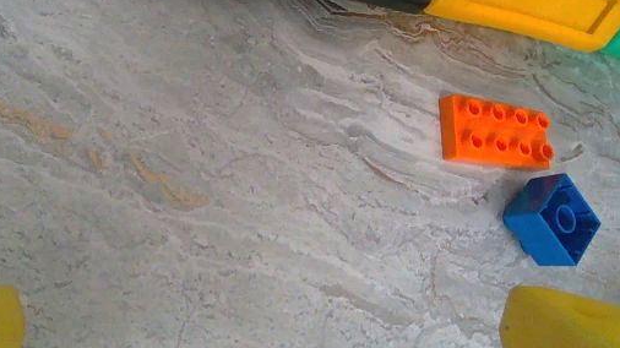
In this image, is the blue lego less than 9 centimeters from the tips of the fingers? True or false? false
